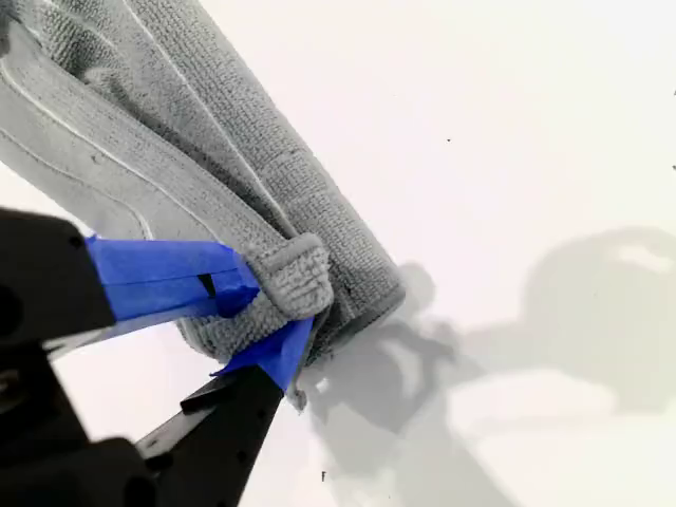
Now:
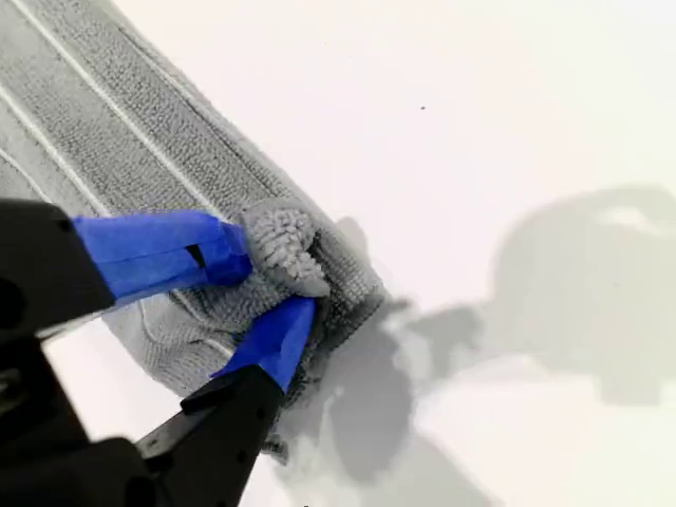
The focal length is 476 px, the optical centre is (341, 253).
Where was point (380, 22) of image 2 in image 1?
[421, 80]
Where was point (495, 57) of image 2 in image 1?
[515, 116]
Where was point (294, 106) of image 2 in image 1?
[342, 142]
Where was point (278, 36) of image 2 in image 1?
[334, 84]
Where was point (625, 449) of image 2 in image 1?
[607, 457]
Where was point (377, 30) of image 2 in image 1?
[417, 86]
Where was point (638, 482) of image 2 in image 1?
[617, 486]
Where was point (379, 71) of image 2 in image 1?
[417, 120]
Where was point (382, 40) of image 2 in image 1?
[421, 95]
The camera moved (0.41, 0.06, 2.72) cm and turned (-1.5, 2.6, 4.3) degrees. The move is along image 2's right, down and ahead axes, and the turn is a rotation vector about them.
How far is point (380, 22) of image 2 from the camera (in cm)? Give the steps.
Match in image 1: (421, 80)
Lens distortion: small
With the camera's turn undone = (421, 80) rotated by (1.5, -2.6, -4.3) degrees = (386, 62)
Disparity in y = 62 - 22 = 40 px
Pixels from centre = 62 - 253 = -191 px
Depth = (focal length * move down - pixels from centre * move ahead) / disparity = (476 * 0.06 - (-191) * 2.72) / 40 = (28.56 - (-519.52)) / 40 = 548.08 / 40 = 13.7 cm
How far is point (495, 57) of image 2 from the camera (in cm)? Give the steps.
Match in image 1: (515, 116)
Lens distortion: small
With the camera's turn undone = (515, 116) rotated by (1.5, -2.6, -4.3) degrees = (481, 93)
Disparity in y = 93 - 57 = 36 px
Pixels from centre = 93 - 253 = -160 px
Depth = (focal length * move down - pixels from centre * move ahead) / disparity = (476 * 0.06 - (-160) * 2.72) / 36 = (28.56 - (-435.2)) / 36 = 463.76 / 36 = 12.9 cm
